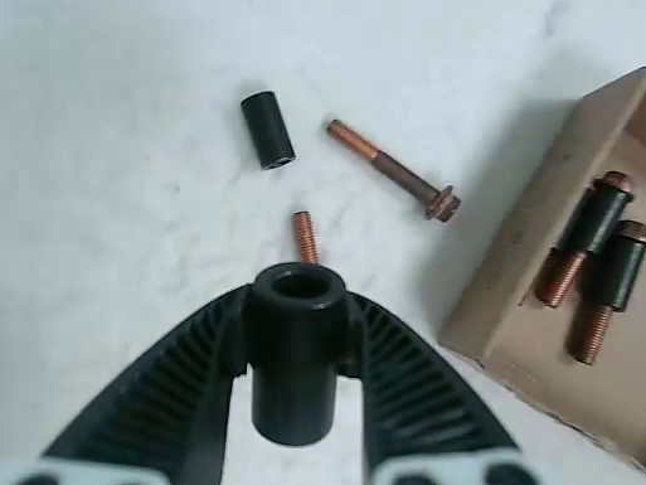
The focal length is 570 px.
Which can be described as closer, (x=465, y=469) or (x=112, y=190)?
(x=465, y=469)

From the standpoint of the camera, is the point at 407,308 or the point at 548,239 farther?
the point at 407,308

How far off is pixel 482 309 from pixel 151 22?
20.6 centimetres

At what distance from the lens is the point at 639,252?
277 mm

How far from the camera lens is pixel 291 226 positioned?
27.6 cm

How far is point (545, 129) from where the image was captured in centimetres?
29.4

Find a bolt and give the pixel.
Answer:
(391,170)

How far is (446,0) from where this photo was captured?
289 mm

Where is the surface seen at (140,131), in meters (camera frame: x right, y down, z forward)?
(-0.087, -0.053, 0.268)

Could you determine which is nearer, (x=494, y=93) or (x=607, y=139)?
(x=607, y=139)

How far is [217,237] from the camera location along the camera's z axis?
0.889 ft

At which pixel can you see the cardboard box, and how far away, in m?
[527, 246], 0.251 m

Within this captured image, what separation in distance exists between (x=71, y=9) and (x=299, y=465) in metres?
0.242

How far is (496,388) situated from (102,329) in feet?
0.628

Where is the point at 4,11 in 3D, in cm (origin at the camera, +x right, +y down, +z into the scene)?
(-15.0, -10.9, 26.2)

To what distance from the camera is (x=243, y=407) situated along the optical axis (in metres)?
0.270

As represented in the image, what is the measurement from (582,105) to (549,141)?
0.023m

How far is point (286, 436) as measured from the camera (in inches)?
5.31

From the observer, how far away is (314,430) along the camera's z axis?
5.34 inches

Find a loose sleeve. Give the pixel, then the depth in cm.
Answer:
(268, 131), 26.0 cm
